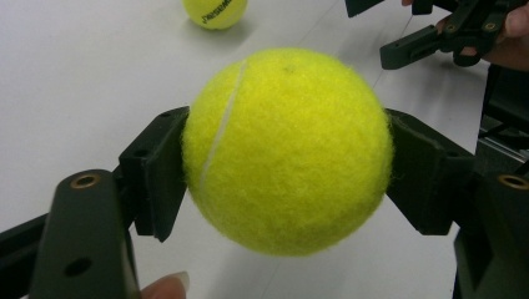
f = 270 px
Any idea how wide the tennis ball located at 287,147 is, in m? I'd estimate 0.070 m.
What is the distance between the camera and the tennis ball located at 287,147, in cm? It's 7.6 cm away.
